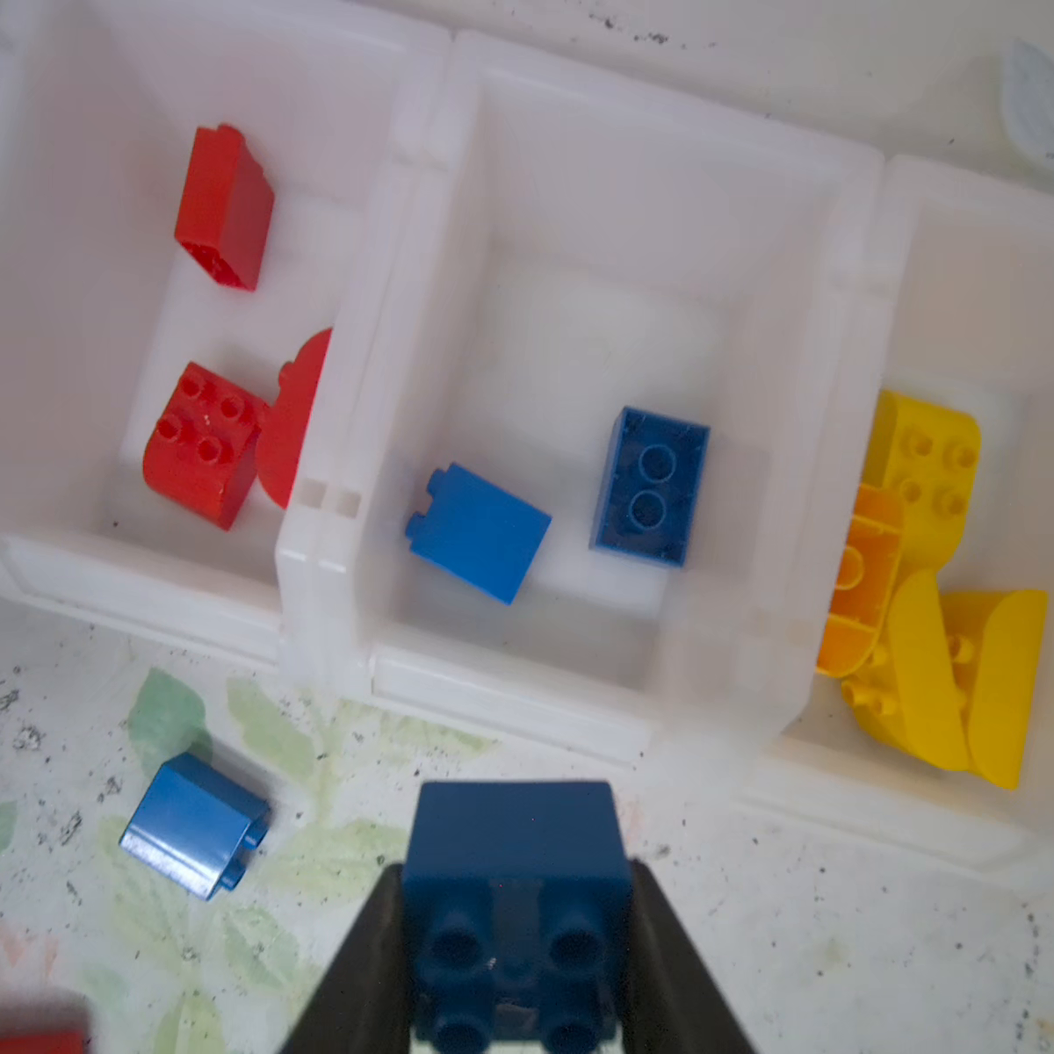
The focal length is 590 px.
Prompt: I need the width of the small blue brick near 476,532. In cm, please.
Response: 3.9 cm

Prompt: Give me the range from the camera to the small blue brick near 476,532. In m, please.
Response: The small blue brick near 476,532 sits about 0.201 m away.

